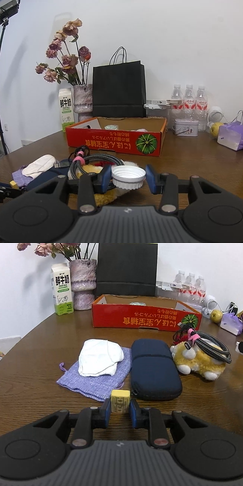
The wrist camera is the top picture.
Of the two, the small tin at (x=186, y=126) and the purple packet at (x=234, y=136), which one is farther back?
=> The small tin, by depth.
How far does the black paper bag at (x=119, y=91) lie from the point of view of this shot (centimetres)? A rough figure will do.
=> Somewhere near 63 cm.
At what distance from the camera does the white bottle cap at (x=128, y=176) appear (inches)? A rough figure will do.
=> 5 in, roughly.
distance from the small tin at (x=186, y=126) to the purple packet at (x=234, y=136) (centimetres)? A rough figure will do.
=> 21 cm or so.
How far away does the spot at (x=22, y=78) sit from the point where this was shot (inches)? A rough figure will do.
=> Looks like 40 in.
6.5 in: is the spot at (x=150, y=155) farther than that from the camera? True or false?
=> true
